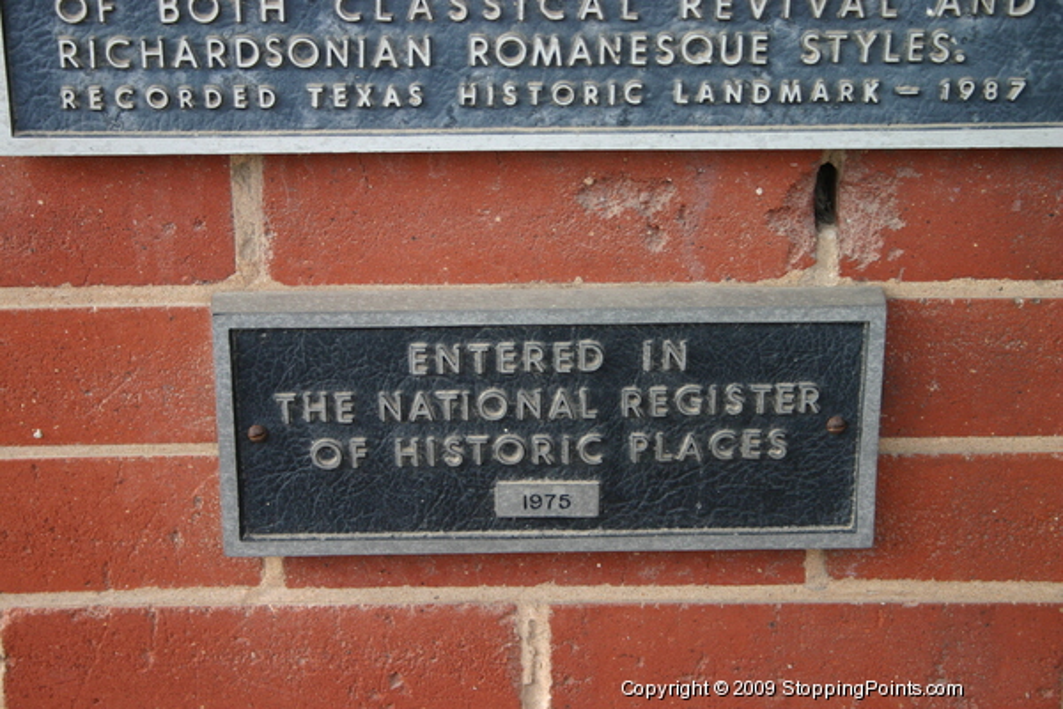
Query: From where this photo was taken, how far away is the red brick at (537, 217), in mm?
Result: Roughly 556 mm.
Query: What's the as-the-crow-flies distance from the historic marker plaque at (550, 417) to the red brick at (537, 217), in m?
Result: Close to 0.076 m.
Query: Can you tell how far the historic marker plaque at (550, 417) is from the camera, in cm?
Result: 55.9 cm, roughly.
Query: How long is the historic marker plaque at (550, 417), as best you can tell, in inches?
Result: It measures roughly 9.8 in.
